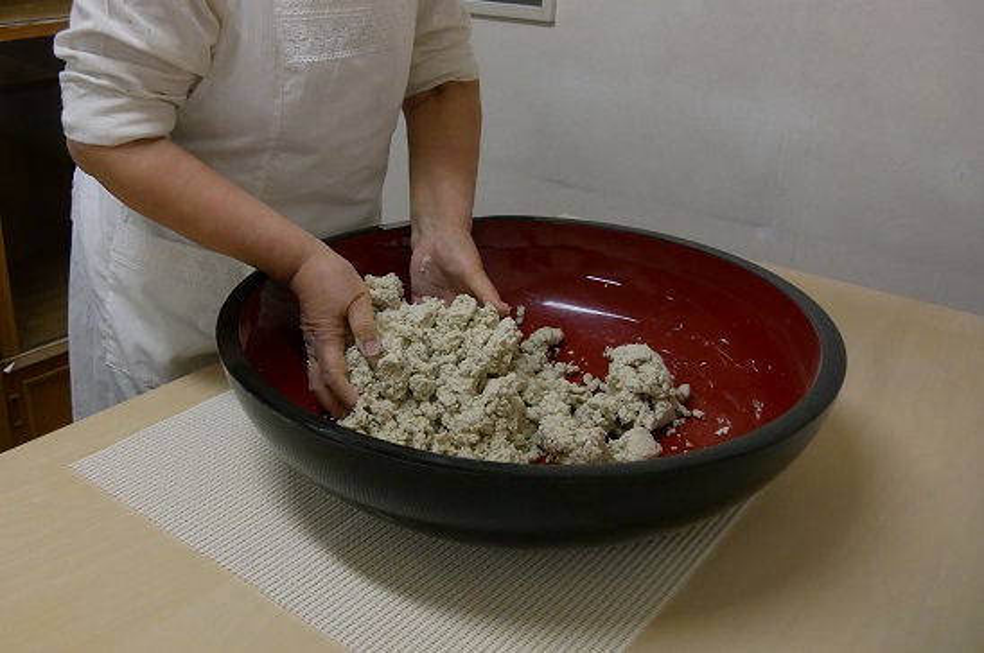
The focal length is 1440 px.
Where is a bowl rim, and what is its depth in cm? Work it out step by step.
Position in the image: (453, 463)
Endpoints: (227, 372), (841, 383)
Size in the image = √((841 − 227)² + (383 − 372)²) = 614 px
Physical size ≈ 50.9 cm
Distance = focal length × physical size / size in the image = 1440 × 50.9 / 614 = 119.4 cm
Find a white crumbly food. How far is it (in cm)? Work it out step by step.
Position in the image: (501, 386)
Endpoints: (347, 357), (688, 415)
Size in the image = √((688 − 347)² + (415 − 357)²) = 346 px
Physical size ≈ 32.2 cm
Distance = focal length × physical size / size in the image = 1440 × 32.2 / 346 = 134.0 cm
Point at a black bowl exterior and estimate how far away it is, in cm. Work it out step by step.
Position in the image: (530, 485)
Endpoints: (261, 431), (783, 469)
Size in the image = √((783 − 261)² + (469 − 431)²) = 523 px
Physical size ≈ 41.1 cm
Distance = focal length × physical size / size in the image = 1440 × 41.1 / 523 = 113.2 cm
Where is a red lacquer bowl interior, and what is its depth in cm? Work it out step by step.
Position in the image: (600, 314)
Endpoints: (266, 282), (816, 336)
Size in the image = √((816 − 266)² + (336 − 282)²) = 553 px
Physical size ≈ 58.0 cm
Distance = focal length × physical size / size in the image = 1440 × 58.0 / 553 = 151.0 cm
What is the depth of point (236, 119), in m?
1.496
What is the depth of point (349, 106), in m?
1.553
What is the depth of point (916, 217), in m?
2.017
